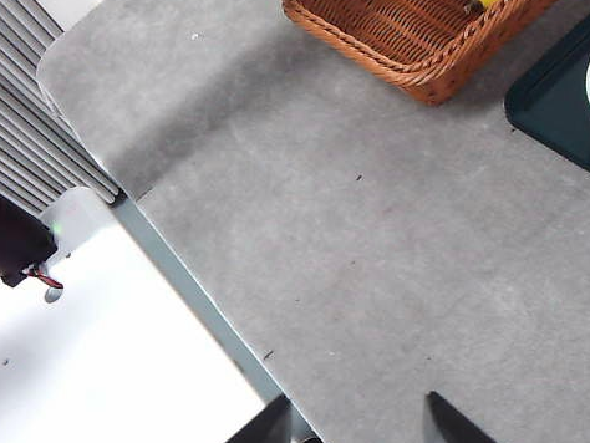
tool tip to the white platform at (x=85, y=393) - 37.7 centimeters
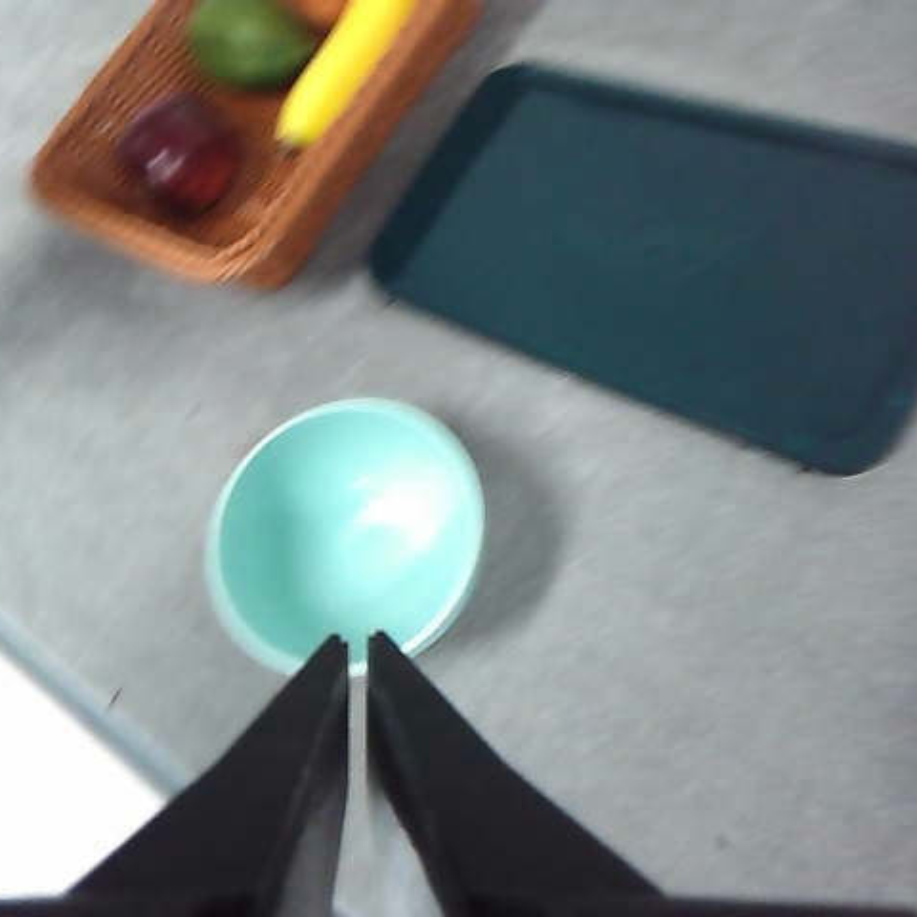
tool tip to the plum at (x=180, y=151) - 43.1 centimeters
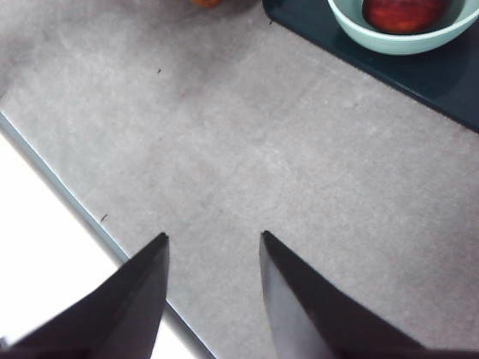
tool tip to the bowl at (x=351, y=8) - 27.8 centimeters
